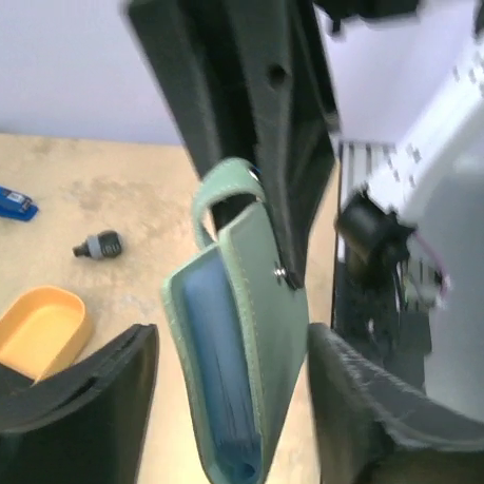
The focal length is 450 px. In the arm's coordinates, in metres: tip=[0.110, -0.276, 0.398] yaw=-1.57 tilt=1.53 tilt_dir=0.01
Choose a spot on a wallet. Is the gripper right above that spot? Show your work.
Wallet: pixel (236, 311)
Where the gripper would land: (230, 334)
Error right in the picture ≈ 0.004 m
Error up in the picture ≈ -0.007 m (measured parallel to the ground, though from here the point appears above the landing spot)
Picture right, in the arm's axes = (cos(yaw), sin(yaw)) = (cos(-1.57), sin(-1.57)) = (0.001, -1.000)
Picture up, in the arm's axes = (-sin(yaw), cos(yaw)) = (1.000, 0.001)
Move = error right × picture right + error up × picture up = 0.004 × (0.001, -1.000) + (-0.007) × (1.000, 0.001) = (-0.007, -0.004) m
Target = tip + move = (0.110, -0.276) + (-0.007, -0.004) = (0.103, -0.280) m
Distance to move = √((-0.007)² + (-0.004)²) = 0.008 m
Lined up (within 0.02 m)? 0.008 < 0.02, so yes
